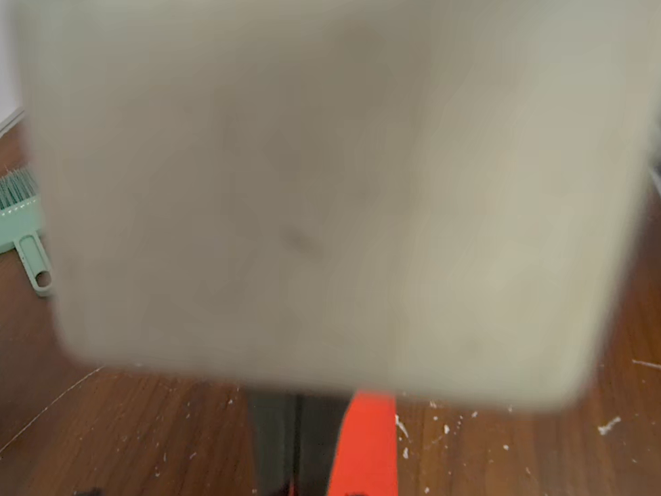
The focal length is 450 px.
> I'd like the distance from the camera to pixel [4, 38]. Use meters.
0.496 m
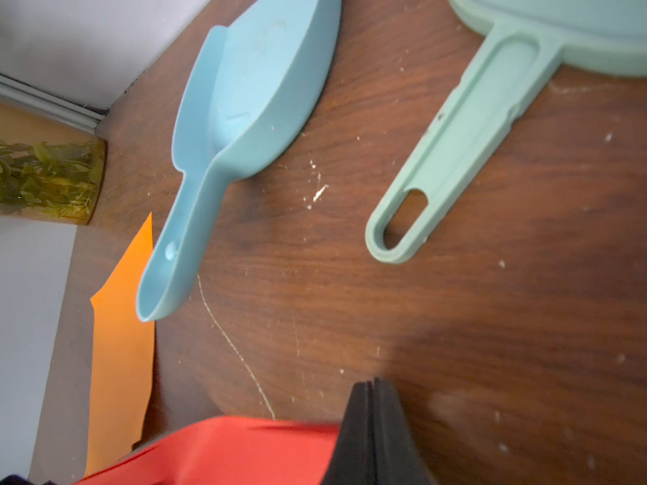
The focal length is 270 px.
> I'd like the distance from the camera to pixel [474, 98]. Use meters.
0.083 m
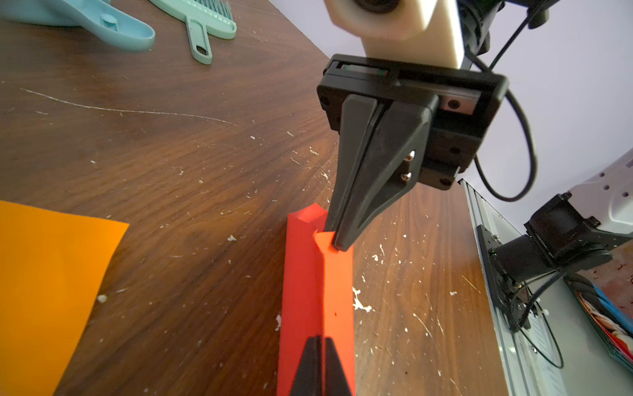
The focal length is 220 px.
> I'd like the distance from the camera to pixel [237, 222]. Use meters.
0.172 m
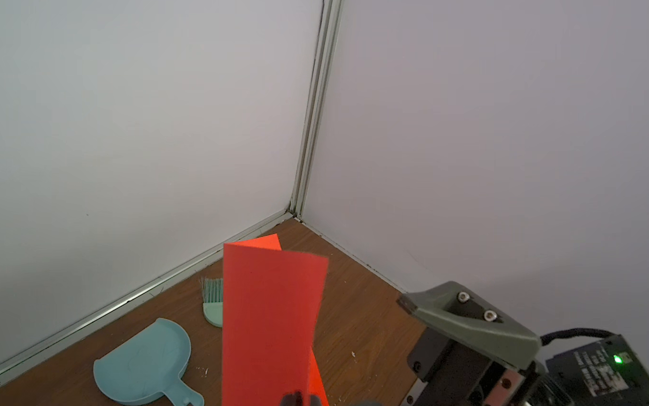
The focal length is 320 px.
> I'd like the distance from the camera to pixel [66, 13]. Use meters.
0.359 m
